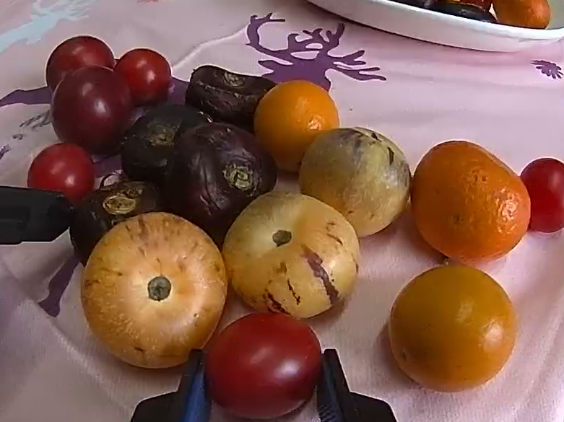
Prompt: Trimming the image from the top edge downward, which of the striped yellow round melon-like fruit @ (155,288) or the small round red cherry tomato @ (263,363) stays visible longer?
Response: the small round red cherry tomato

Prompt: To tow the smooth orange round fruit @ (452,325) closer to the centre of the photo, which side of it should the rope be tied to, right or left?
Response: left

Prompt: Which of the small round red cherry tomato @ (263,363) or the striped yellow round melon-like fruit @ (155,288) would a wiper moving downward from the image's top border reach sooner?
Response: the striped yellow round melon-like fruit

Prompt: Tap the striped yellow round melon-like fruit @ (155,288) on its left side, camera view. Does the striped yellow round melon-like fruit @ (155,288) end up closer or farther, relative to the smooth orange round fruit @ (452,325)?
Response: closer

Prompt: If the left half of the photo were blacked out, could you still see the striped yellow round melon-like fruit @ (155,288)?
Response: no

